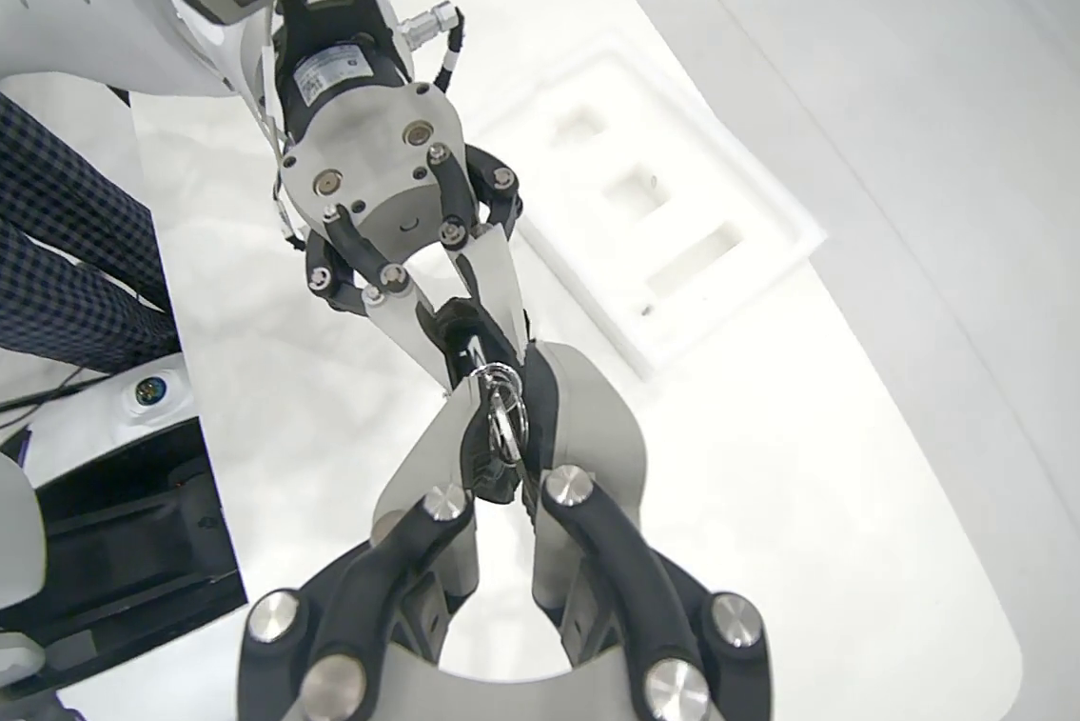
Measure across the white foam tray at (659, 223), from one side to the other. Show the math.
Real size ~ 21.6 cm
Edges: (547, 264), (719, 122)
Size in the image = sqrt((719 - 547)**2 + (264 - 122)**2) = 223 px
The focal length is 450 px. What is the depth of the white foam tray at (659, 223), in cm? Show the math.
Distance from the camera = focal length * real size / size in the image = 450 * 21.6 / 223 = 43.6 cm
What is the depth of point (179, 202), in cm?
48.4
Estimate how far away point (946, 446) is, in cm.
99.1
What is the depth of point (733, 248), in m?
0.407
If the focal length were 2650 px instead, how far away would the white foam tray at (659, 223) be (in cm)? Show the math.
Distance from the camera = focal length * real size / size in the image = 2650 * 21.6 / 223 = 256.7 cm
